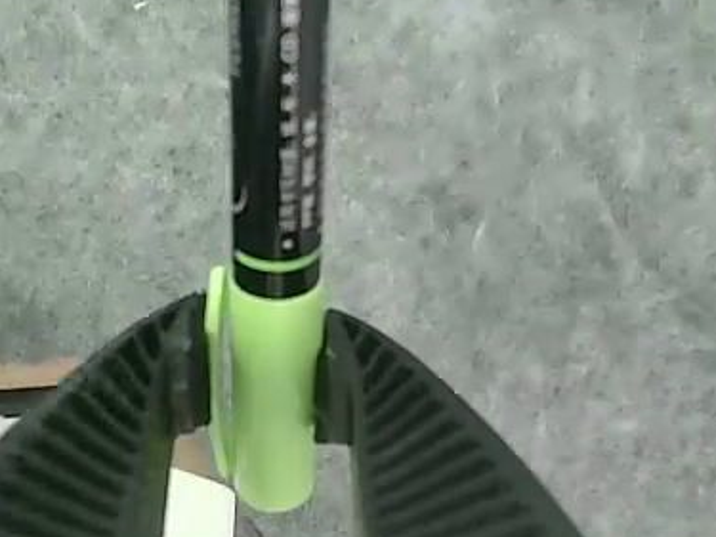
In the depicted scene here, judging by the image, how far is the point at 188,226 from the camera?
21.6 centimetres

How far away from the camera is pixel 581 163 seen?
8.52 inches

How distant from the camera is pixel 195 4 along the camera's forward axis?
0.636ft

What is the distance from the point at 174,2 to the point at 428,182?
75 millimetres

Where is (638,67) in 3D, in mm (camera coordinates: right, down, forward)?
(68, -49, 209)

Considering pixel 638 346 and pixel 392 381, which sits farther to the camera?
pixel 638 346

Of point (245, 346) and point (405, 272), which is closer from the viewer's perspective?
point (245, 346)

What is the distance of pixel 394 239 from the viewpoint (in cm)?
22.0

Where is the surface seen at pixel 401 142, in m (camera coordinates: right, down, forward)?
(0.011, -0.031, 0.210)

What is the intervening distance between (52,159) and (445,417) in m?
0.138

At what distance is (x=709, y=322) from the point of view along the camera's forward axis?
0.237 metres

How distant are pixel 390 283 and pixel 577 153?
57mm

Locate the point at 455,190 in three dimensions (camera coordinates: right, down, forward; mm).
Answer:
(24, -20, 216)

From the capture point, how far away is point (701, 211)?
0.735ft

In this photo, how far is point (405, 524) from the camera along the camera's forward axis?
3.61 inches

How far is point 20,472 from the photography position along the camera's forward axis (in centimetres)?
9.2

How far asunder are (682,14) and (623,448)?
0.119 m

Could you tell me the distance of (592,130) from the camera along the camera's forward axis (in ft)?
0.700

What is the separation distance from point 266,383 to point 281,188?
0.106ft

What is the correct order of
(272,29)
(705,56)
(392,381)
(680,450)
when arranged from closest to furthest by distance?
1. (272,29)
2. (392,381)
3. (705,56)
4. (680,450)

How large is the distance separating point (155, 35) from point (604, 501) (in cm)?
17.8

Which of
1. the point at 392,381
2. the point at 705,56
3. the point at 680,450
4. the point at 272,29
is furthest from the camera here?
the point at 680,450

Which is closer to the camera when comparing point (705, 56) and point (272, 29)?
point (272, 29)
